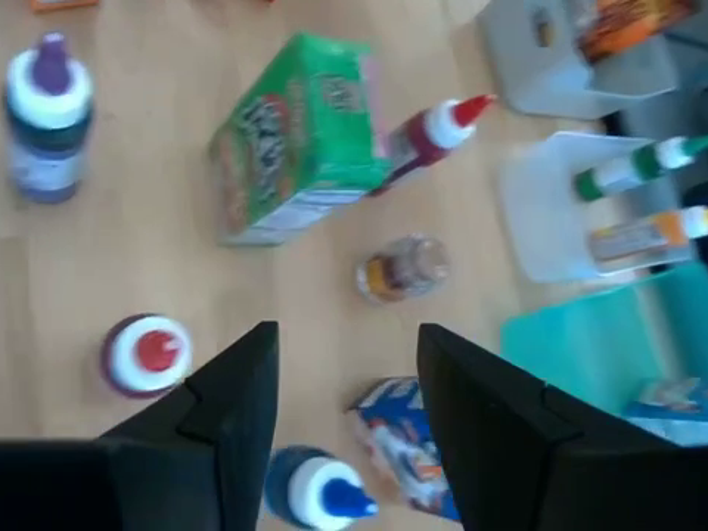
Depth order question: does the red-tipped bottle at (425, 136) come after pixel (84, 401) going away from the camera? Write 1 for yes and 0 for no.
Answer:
1
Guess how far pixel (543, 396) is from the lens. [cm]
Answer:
Maybe 7.4 cm.
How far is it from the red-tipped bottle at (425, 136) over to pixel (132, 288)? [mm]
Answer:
Straight line: 201 mm.
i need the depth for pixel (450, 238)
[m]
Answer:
Around 0.416 m.
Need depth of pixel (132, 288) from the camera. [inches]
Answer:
It's 10.3 in away.
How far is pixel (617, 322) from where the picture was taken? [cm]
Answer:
Pixel (617, 322) sits about 52.2 cm away.
